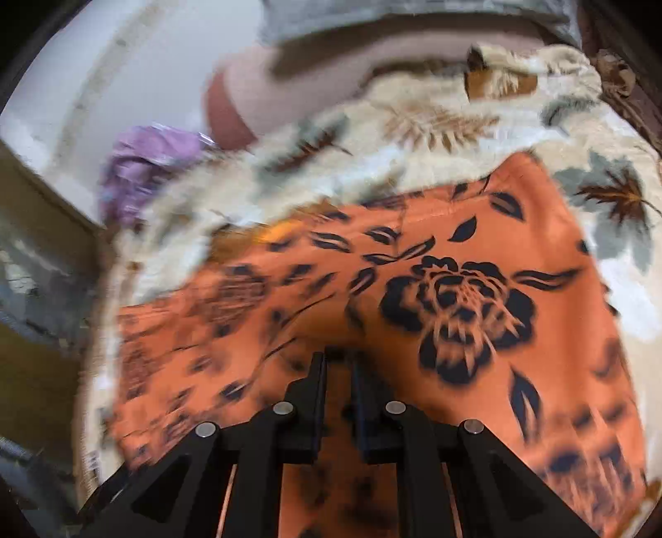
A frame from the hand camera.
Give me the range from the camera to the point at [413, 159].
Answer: 8.7 inches.
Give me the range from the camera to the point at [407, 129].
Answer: 9.6 inches.
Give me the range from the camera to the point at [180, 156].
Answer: 15.6 inches.
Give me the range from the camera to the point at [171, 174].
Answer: 17.1 inches.
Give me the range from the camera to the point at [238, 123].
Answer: 14.6 inches.
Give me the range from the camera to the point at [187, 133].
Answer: 15.7 inches.
